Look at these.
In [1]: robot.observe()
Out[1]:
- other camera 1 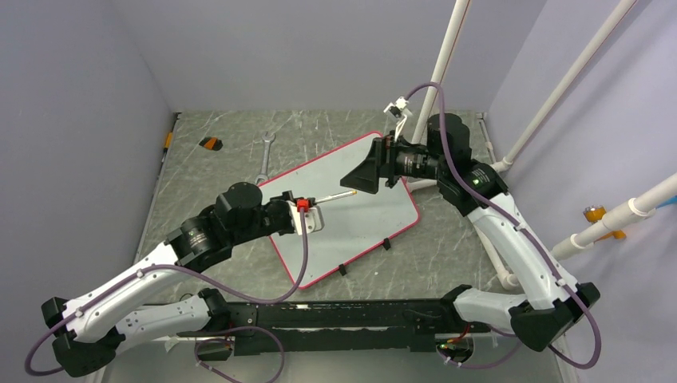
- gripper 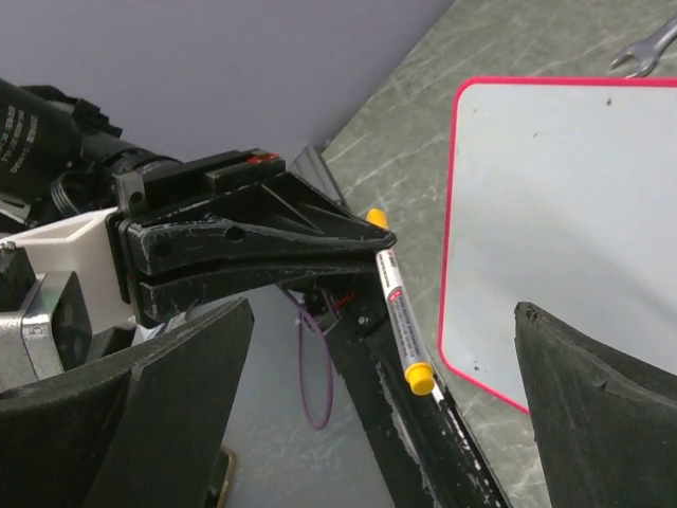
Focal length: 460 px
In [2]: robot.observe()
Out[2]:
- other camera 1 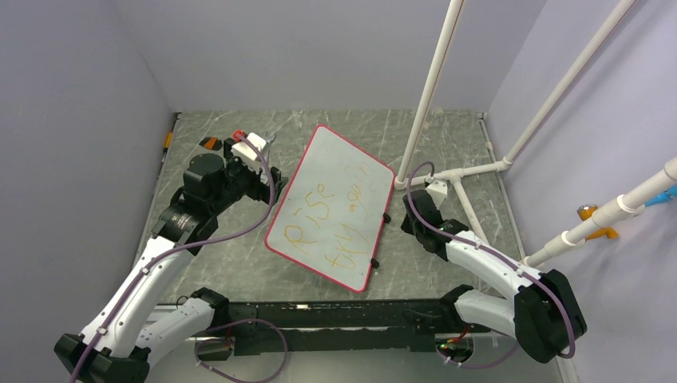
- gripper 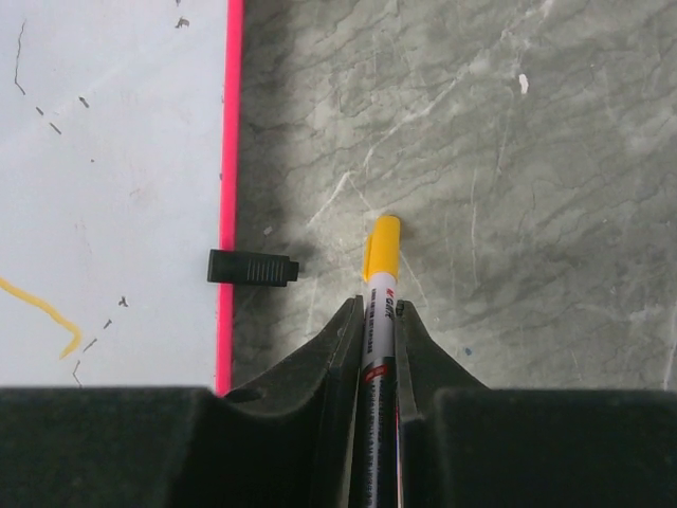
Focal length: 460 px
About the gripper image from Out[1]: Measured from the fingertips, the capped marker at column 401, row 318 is 0.05 meters away.
